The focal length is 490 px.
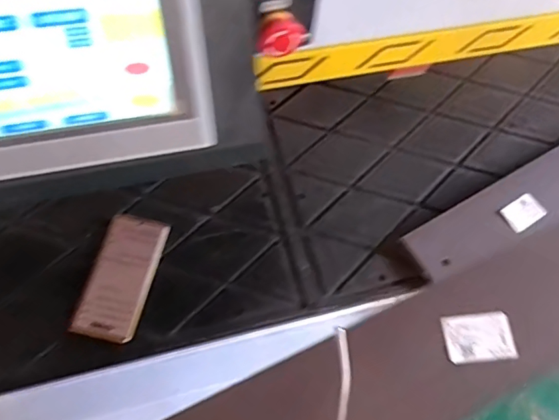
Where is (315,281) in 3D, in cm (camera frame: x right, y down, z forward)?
(4.9, 9.6, 66.2)

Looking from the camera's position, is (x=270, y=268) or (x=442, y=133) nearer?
(x=270, y=268)

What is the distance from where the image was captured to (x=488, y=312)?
1.532 ft

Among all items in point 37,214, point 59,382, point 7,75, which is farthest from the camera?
point 37,214

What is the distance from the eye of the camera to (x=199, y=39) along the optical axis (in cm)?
32.4

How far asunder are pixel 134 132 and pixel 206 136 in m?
0.051

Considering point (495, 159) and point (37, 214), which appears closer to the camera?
point (37, 214)

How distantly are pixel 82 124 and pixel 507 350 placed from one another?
40.8 cm

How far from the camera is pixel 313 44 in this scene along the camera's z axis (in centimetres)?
47.5

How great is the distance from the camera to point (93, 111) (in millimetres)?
336

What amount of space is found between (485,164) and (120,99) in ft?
2.000

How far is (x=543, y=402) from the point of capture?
4.482ft

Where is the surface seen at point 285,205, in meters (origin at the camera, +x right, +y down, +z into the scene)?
(0.009, -0.006, 0.703)

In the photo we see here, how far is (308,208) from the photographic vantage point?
0.705m

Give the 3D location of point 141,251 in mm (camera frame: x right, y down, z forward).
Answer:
(-182, 54, 645)

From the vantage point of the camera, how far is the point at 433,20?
492 mm

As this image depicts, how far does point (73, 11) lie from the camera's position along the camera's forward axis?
293mm

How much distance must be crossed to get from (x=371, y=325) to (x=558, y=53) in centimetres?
70.7

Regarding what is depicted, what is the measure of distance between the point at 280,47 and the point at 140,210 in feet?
1.174

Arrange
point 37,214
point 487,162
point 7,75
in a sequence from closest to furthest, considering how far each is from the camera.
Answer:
point 7,75 < point 37,214 < point 487,162

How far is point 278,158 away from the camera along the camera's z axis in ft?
2.389

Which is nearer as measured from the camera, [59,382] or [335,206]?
[59,382]

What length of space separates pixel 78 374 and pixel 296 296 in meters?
0.287
